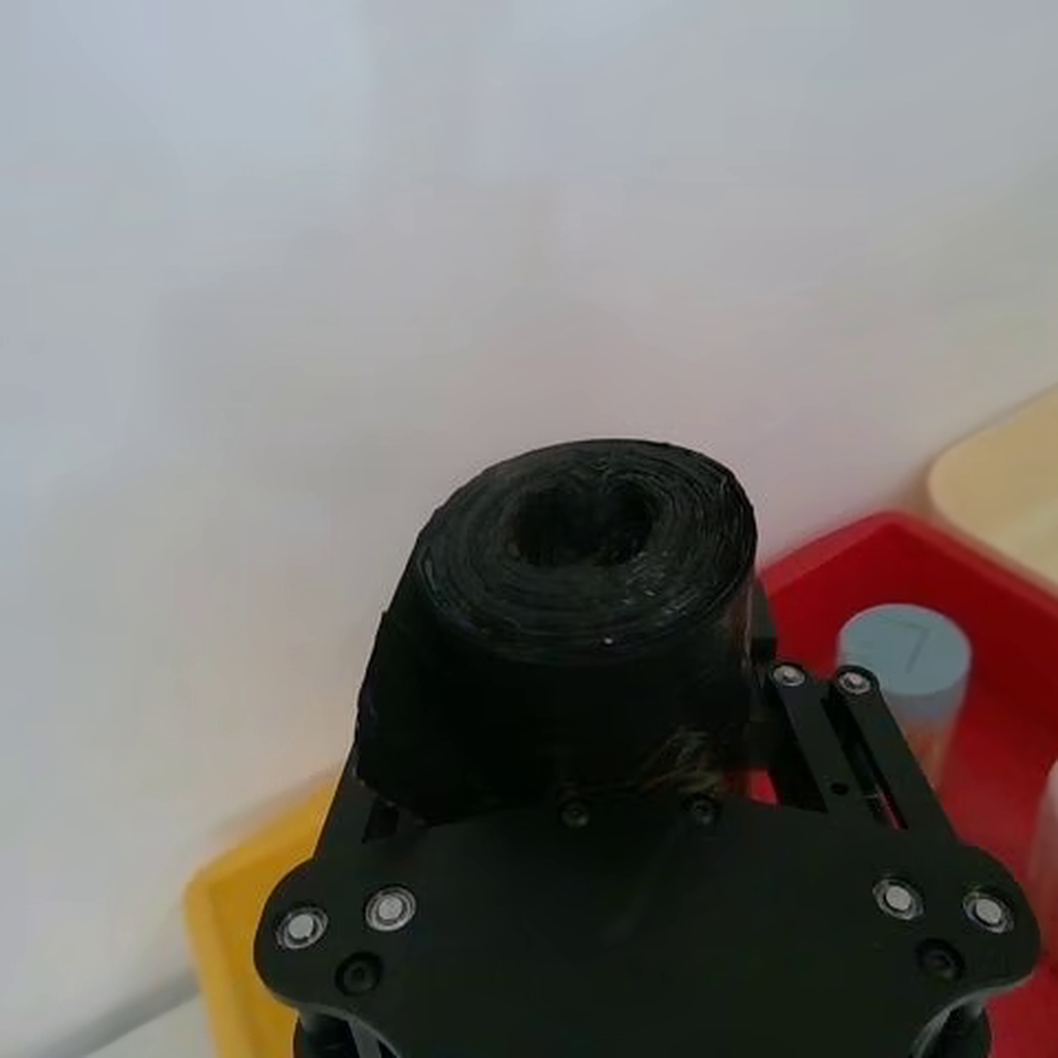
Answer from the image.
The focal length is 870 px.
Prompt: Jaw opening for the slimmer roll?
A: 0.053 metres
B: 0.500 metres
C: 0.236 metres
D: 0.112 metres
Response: A

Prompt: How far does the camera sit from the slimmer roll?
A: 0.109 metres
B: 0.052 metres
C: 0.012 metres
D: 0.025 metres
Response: A

